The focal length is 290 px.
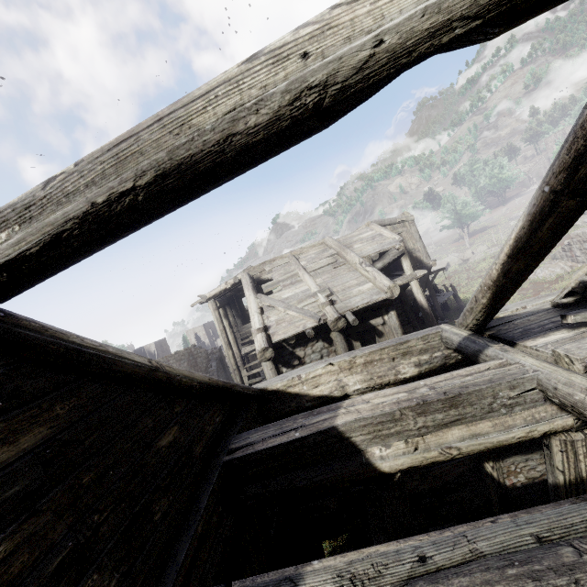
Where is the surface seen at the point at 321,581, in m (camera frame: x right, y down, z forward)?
(0.18, 1.89, 1.92)

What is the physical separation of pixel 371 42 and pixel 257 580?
3.31 m

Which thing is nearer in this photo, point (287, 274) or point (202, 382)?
point (202, 382)

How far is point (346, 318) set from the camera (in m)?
10.5

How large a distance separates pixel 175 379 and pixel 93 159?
9.02 feet

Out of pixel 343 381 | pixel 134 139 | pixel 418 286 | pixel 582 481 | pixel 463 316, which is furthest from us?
pixel 418 286

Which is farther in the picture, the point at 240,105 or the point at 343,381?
the point at 343,381

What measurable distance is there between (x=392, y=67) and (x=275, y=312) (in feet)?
32.6

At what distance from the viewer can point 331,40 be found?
129cm

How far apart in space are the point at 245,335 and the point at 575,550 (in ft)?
59.1

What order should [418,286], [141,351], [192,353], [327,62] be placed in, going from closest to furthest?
[327,62] < [418,286] < [192,353] < [141,351]

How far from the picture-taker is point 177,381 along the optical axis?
3.64 metres

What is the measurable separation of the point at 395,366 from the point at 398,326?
4896 mm

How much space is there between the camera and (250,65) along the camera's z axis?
1.38m

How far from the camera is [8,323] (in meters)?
2.05

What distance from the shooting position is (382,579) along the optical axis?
183cm

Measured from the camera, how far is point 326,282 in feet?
39.0

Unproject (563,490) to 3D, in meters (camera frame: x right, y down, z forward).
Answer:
(3.33, 2.42, 3.62)

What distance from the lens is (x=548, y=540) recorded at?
1732mm

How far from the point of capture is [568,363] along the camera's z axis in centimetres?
357

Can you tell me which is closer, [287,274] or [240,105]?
[240,105]

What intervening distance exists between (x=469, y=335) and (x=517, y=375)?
5.18 feet

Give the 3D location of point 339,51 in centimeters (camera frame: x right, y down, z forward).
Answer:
(20, -106, 129)
